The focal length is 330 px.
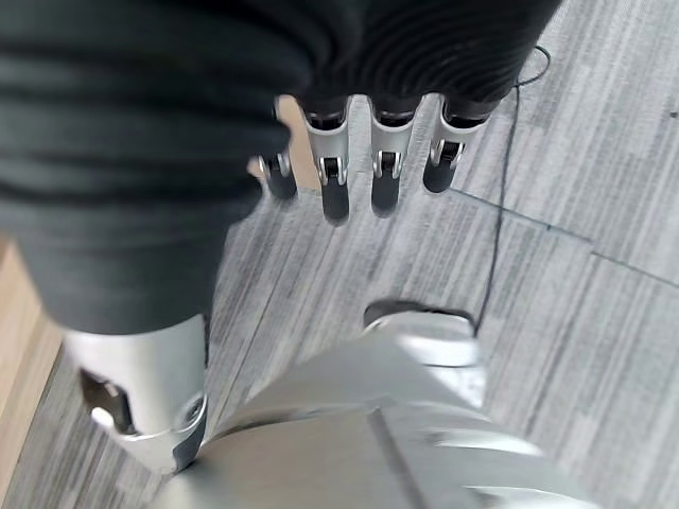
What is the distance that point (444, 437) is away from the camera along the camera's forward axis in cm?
12.6

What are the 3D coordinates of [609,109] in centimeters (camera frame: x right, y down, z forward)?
(47.4, -26.3, 55.1)

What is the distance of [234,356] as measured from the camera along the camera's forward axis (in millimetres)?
608

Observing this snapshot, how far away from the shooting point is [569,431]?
1.786 feet

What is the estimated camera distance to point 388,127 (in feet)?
0.453

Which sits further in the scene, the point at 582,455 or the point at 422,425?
the point at 582,455

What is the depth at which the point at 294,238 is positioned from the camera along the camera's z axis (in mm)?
605

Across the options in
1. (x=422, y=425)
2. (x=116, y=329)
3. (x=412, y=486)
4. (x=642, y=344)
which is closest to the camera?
(x=116, y=329)

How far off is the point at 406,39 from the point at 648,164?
0.711 m

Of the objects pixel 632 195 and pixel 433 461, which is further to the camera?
pixel 632 195

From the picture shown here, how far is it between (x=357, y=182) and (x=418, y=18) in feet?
1.781

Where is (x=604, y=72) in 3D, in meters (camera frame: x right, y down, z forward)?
(0.468, -0.326, 0.552)

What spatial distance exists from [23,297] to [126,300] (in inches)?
28.23

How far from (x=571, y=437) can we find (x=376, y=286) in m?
0.397

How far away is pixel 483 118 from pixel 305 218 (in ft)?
1.602

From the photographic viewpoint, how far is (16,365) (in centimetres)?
58.3

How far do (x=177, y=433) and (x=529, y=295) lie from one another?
2.001 ft

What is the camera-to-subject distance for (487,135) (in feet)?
1.874

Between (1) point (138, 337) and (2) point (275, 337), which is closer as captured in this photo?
(1) point (138, 337)

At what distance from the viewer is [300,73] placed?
6.6 cm

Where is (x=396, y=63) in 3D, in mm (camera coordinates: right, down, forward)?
(17, -47, 76)

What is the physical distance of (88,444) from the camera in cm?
62.9

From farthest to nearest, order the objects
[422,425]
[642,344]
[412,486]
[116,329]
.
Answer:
[642,344], [422,425], [412,486], [116,329]
